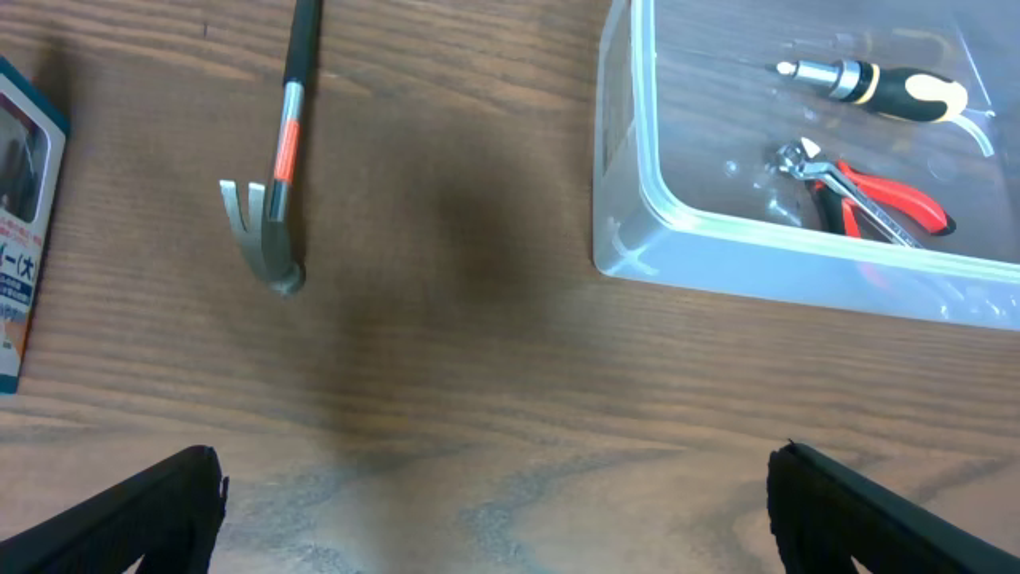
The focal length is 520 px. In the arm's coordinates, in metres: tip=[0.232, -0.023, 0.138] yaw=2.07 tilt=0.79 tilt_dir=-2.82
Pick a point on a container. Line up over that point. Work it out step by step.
Container: pixel (706, 220)
Where the gripper would land: (450, 463)
Error right in the picture: about 0.079 m
Error up in the picture: about 0.082 m
Picture right, in the arm's axes = (cos(yaw), sin(yaw)) = (cos(2.07), sin(2.07)) = (-0.479, 0.878)
Picture up, in the arm's axes = (-sin(yaw), cos(yaw)) = (-0.878, -0.479)
Move = error right * picture right + error up * picture up = 0.079 * (-0.479, 0.878) + 0.082 * (-0.878, -0.479) = (-0.110, 0.030) m
Target = tip + move = (0.232, -0.023) + (-0.110, 0.030) = (0.122, 0.007) m
Length of the move = sqrt((-0.110)^2 + 0.030^2) = 0.114 m
Lined up before moving (within 0.02 m)? 0.114 >= 0.02, so no
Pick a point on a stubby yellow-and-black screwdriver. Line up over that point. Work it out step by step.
Stubby yellow-and-black screwdriver: pixel (912, 94)
Where the gripper would land: (450, 463)
Error right in the picture: about 0.278 m
Error up in the picture: about 0.221 m
Picture right, in the arm's axes = (cos(yaw), sin(yaw)) = (cos(2.07), sin(2.07)) = (-0.479, 0.878)
Picture up, in the arm's axes = (-sin(yaw), cos(yaw)) = (-0.878, -0.479)
Move = error right * picture right + error up * picture up = 0.278 * (-0.479, 0.878) + 0.221 * (-0.878, -0.479) = (-0.327, 0.138) m
Target = tip + move = (0.232, -0.023) + (-0.327, 0.138) = (-0.095, 0.115) m
Length of the move = sqrt((-0.327)^2 + 0.138^2) = 0.355 m
Lined up before moving (within 0.02 m)? 0.355 >= 0.02, so no
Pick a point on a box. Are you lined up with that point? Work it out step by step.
Box: pixel (34, 126)
Where the gripper would land: (450, 463)
Error right in the picture: about -0.193 m
Error up in the picture: about 0.141 m
Picture right, in the arm's axes = (cos(yaw), sin(yaw)) = (cos(2.07), sin(2.07)) = (-0.479, 0.878)
Picture up, in the arm's axes = (-sin(yaw), cos(yaw)) = (-0.878, -0.479)
Move = error right * picture right + error up * picture up = -0.193 * (-0.479, 0.878) + 0.141 * (-0.878, -0.479) = (-0.031, -0.237) m
Target = tip + move = (0.232, -0.023) + (-0.031, -0.237) = (0.201, -0.260) m
Length of the move = sqrt((-0.031)^2 + (-0.237)^2) = 0.239 m
Lined up (within 0.02 m)? 0.239 >= 0.02, so no
